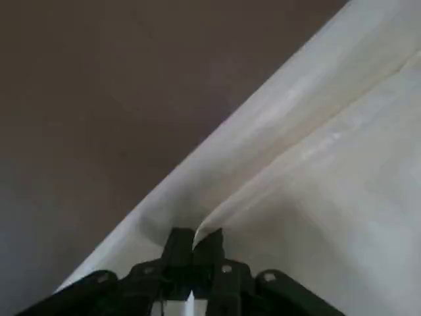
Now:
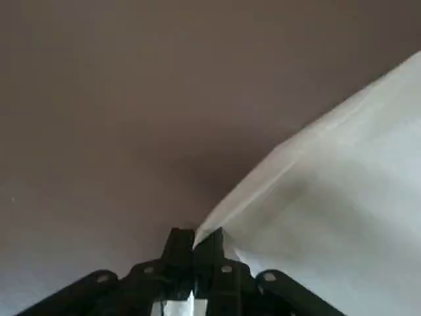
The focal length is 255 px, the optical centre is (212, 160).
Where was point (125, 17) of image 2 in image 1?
out of view
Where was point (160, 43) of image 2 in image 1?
out of view
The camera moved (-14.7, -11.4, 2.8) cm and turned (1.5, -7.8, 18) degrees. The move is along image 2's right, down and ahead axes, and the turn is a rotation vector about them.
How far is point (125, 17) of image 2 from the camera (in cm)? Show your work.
Same point in image 1: out of view, so can't triangulate
Depth: about 19.3 cm
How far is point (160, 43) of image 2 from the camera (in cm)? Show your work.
Same point in image 1: out of view, so can't triangulate
Depth: about 18.8 cm
